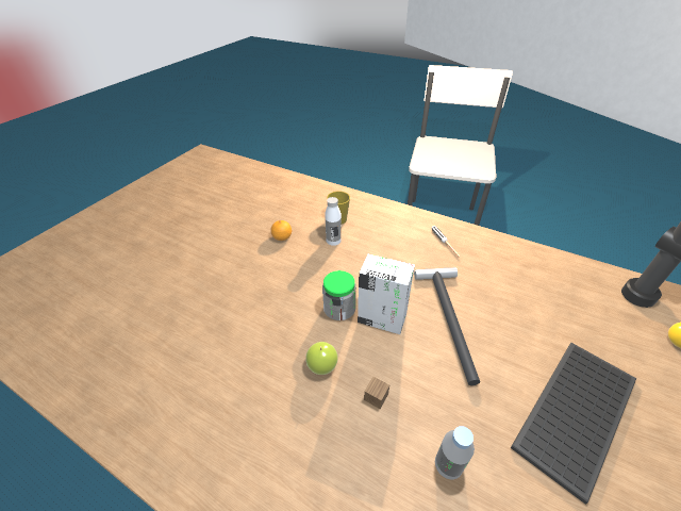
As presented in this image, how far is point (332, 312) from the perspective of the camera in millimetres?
884

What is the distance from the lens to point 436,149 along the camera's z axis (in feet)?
6.900

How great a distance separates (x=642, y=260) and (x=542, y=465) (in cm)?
198.4

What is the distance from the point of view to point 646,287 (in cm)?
90.0

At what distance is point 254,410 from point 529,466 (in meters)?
0.518

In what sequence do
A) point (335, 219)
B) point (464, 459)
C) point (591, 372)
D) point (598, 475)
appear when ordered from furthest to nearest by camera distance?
point (335, 219) → point (591, 372) → point (598, 475) → point (464, 459)

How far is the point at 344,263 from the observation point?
3.450ft

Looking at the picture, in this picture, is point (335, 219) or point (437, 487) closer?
point (437, 487)

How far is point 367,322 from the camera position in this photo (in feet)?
2.903

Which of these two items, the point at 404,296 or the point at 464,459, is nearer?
the point at 464,459

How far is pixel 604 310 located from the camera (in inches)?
36.09

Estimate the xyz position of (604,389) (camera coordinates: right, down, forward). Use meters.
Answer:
(0.531, 0.268, 0.750)

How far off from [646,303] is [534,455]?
526 mm

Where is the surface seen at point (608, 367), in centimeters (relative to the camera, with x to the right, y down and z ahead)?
(56.2, 23.6, 78.4)

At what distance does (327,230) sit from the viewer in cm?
108.0

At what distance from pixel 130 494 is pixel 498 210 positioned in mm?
2384

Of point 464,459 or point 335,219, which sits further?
point 335,219

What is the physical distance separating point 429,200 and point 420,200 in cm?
5.8

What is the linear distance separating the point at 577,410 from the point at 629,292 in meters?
0.390

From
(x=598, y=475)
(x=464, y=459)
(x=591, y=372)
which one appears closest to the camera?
(x=464, y=459)

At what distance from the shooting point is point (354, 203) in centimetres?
126.3

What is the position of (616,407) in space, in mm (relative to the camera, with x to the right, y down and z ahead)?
(534, 293, 723)

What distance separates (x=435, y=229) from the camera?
1.131 m
